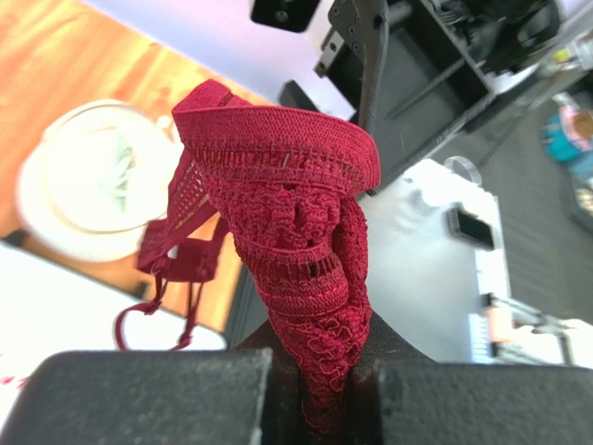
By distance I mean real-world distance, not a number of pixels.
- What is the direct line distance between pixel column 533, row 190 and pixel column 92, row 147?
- 3.116 m.
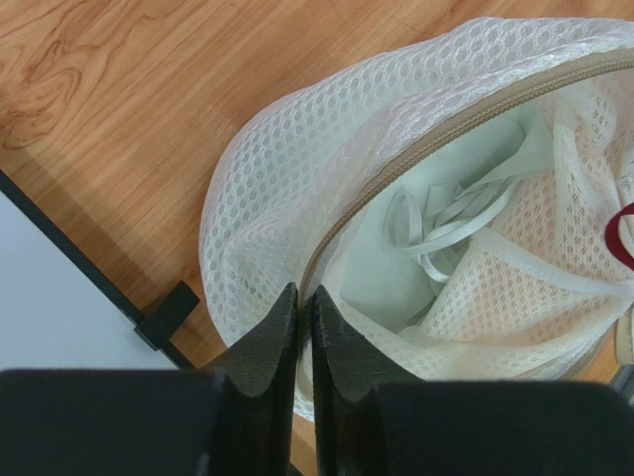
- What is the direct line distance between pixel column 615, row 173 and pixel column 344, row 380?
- 0.146 m.
